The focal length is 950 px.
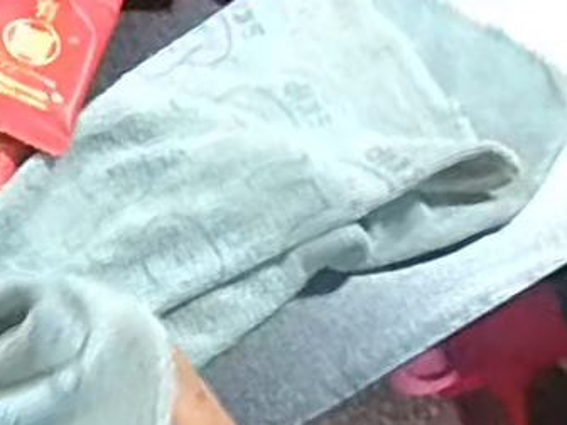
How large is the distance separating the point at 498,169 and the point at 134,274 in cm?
12.9

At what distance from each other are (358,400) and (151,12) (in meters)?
0.819

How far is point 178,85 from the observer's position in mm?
333

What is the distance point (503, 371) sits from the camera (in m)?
1.060

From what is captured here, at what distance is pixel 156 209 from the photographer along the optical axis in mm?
302

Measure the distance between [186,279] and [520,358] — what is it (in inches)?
31.37

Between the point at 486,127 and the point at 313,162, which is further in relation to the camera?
the point at 486,127

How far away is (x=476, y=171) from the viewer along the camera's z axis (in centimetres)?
34.5

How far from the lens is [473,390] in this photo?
1.120 m

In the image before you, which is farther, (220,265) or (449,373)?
(449,373)

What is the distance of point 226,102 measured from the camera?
0.339m

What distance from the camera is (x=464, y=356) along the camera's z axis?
109.3cm

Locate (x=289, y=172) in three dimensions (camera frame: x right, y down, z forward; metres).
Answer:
(0.001, -0.012, 0.315)

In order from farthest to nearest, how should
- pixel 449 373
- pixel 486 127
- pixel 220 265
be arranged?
pixel 449 373 > pixel 486 127 > pixel 220 265

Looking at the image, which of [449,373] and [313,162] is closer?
[313,162]

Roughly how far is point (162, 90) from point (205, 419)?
141mm

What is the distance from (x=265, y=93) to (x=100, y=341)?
6.50 inches

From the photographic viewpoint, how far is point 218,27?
0.351m

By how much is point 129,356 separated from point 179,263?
3.62 inches

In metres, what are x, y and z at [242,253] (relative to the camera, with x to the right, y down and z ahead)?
(-0.013, 0.013, 0.305)

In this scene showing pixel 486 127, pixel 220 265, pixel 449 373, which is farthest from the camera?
pixel 449 373

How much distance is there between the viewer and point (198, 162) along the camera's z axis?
0.314 m

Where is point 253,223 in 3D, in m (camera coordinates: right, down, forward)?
(-0.010, 0.004, 0.309)
